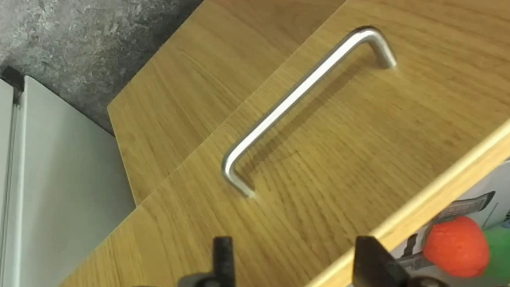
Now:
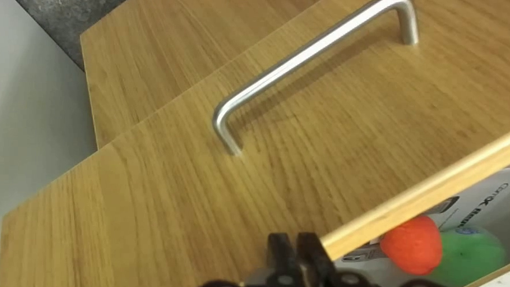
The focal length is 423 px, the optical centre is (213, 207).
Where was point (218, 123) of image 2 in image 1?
[227, 172]
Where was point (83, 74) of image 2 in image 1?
[115, 140]
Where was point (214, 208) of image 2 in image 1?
[238, 249]
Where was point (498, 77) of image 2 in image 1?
[473, 83]
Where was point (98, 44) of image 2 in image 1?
[124, 111]
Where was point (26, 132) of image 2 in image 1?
[71, 204]
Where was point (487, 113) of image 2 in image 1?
[468, 119]
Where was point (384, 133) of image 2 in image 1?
[378, 154]
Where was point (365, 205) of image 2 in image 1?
[371, 224]
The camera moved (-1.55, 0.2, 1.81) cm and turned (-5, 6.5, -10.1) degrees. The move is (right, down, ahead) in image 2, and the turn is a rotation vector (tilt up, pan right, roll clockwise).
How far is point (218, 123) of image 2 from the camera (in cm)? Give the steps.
Match in image 1: (227, 172)
Lens distortion: small
Corrected for the turn = (227, 172) rotated by (5, -6.5, 10.1) degrees = (188, 133)
Shift in x = 188 − 218 = -30 px
Pixels from centre = 188 − 213 = -25 px
Depth = (focal length × move right − pixels from centre × move ahead) / shift = (423 × (-1.55) − (-25) × 1.81) / (-30) = (-655.65 − (-45.25)) / (-30) = -610.4 / (-30) = 20.3 cm
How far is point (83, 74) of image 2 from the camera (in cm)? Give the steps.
Match in image 1: (115, 140)
Lens distortion: small
Corrected for the turn = (115, 140) rotated by (5, -6.5, 10.1) degrees = (78, 77)
Shift in x = 78 − 83 = -5 px, too small to triangulate
Depth ≈ 89.4 cm
